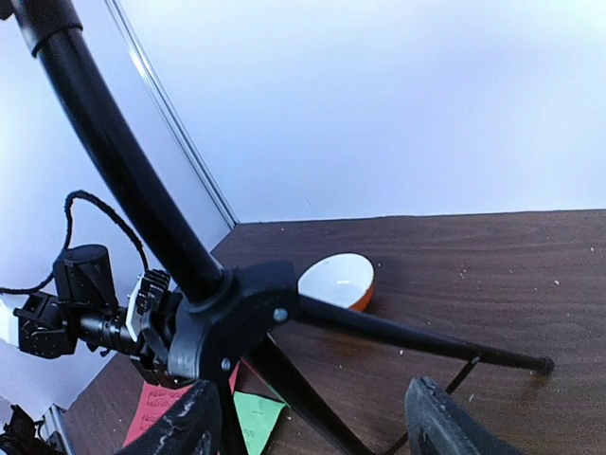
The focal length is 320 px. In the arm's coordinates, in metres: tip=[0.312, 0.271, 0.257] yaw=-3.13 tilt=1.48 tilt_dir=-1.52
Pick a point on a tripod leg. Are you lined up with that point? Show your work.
Tripod leg: at (268, 362)
Where the gripper would land if lowered straight down: below the image
Offset right in the image ≈ -0.033 m
Offset up in the image ≈ 0.039 m
Image right, in the arm's axes = (cos(yaw), sin(yaw)) = (cos(-3.13), sin(-3.13)) = (-1.000, -0.012)
Image up, in the arm's axes = (-sin(yaw), cos(yaw)) = (0.012, -1.000)
Move = offset right × image right + offset up × image up = -0.033 × (-1.000, -0.012) + 0.039 × (0.012, -1.000) = (0.033, -0.039) m
Goal = tip + move = (0.312, 0.271) + (0.033, -0.039) = (0.345, 0.232) m
Length of the move = √(0.033² + (-0.039)²) = 0.051 m
Lined up (within 0.02 m)? 0.051 ≥ 0.02, so no
